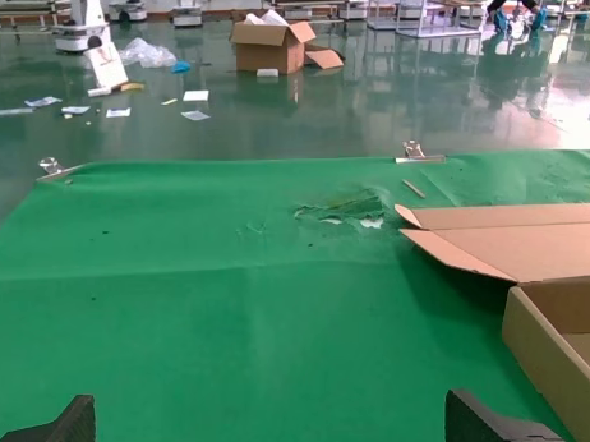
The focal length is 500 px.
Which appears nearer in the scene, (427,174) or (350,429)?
(350,429)

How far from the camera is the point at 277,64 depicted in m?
3.94

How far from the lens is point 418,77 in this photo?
3937mm

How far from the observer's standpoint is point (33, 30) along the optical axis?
16.841 feet

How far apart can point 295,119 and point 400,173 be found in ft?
8.02

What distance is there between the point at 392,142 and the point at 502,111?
0.94 meters

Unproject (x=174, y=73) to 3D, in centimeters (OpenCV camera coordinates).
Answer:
(-97.0, -118.7, 391.7)

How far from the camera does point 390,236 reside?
59.0 cm

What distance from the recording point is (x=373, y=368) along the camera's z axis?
407mm

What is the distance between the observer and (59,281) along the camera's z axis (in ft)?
1.62

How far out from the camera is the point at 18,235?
0.57 meters

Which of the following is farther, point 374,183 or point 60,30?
point 60,30

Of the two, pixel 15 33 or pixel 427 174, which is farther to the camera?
pixel 15 33

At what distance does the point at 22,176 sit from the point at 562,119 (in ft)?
10.28

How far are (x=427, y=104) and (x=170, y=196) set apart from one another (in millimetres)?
3021

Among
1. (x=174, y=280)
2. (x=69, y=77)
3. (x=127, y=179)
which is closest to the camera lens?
(x=174, y=280)

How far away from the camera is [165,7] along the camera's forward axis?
18.056ft

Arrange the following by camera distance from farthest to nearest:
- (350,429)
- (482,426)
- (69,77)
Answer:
(69,77)
(350,429)
(482,426)

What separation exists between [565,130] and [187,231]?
3.03 metres

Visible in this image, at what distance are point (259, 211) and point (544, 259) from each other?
320 millimetres

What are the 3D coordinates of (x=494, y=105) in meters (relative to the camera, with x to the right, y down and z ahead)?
(1.315, -0.766, 3.380)

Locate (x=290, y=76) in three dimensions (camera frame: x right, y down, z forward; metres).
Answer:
(-0.037, -1.147, 3.926)

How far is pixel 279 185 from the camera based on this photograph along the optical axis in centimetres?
71.1
